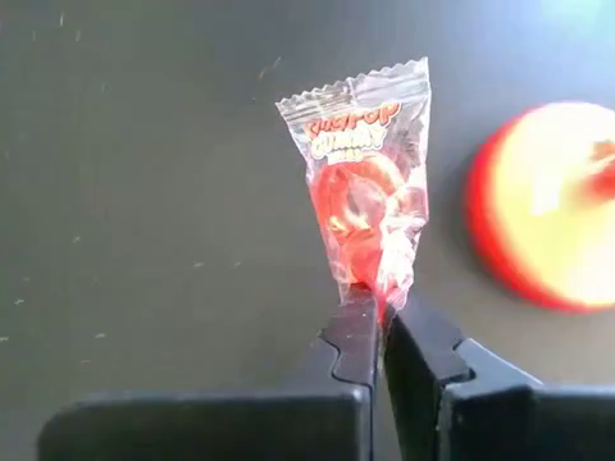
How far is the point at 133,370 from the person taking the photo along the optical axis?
0.797 ft

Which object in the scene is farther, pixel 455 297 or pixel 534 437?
pixel 455 297

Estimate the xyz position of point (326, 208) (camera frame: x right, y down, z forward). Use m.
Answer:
(0.005, -0.006, 0.108)

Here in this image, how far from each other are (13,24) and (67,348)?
0.204 m

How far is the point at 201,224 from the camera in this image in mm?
263

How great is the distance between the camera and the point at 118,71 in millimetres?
278

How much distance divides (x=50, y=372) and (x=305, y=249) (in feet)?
0.514

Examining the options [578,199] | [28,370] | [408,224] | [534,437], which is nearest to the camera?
[534,437]

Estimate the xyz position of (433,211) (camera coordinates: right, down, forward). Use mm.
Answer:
(87, -13, 279)

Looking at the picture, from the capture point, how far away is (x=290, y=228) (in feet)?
0.877

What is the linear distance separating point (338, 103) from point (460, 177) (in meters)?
0.201

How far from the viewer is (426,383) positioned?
65 millimetres

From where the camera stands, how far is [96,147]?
266 mm

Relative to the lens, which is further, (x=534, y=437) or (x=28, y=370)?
(x=28, y=370)

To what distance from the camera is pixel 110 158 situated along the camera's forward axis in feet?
0.873

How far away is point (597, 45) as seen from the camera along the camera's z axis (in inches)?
12.63

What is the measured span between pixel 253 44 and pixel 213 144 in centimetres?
7.8
